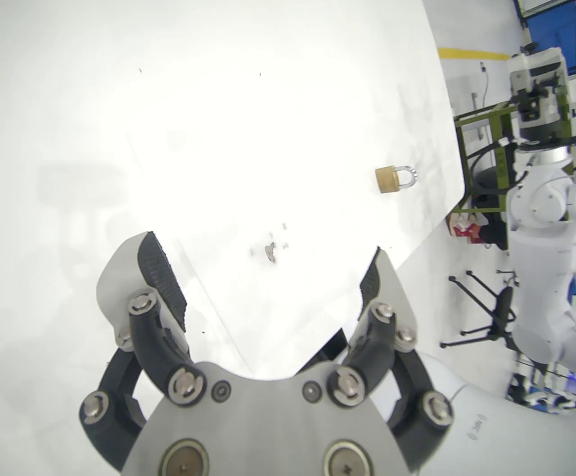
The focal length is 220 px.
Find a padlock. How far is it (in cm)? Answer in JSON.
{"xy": [387, 177], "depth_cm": 36.2}
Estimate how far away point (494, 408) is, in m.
0.259
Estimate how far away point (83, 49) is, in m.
0.168
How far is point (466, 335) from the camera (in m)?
2.280
